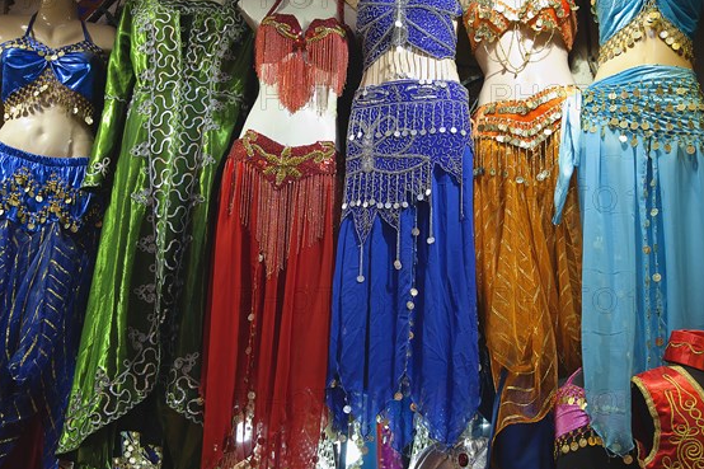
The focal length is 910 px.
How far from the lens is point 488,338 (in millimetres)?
2385

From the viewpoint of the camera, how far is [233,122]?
2.81 meters

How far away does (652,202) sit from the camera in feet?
7.68

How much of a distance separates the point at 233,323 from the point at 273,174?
44cm

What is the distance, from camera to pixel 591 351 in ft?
7.28

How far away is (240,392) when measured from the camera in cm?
252

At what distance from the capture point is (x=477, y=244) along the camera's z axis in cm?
249

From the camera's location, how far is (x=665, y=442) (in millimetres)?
1839

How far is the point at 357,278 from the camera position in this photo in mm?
2461

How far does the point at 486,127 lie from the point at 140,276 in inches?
42.3

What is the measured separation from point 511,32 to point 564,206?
578 mm

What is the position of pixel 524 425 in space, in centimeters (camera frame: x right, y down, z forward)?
(44, 49, 232)

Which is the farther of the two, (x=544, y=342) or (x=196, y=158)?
(x=196, y=158)

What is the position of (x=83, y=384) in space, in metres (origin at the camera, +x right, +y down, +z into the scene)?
(-0.75, 0.42, 2.55)

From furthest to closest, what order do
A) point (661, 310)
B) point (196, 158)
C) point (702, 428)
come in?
point (196, 158) > point (661, 310) > point (702, 428)

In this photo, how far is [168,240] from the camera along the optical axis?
264 cm

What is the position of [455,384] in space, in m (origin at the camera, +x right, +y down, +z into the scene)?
(0.27, 0.39, 2.34)

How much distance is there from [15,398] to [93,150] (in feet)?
2.52

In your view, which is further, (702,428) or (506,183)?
(506,183)

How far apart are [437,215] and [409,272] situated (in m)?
0.17

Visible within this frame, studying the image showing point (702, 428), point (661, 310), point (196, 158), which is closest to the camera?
point (702, 428)

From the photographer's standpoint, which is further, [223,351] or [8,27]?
[8,27]

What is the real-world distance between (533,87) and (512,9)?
10.1 inches
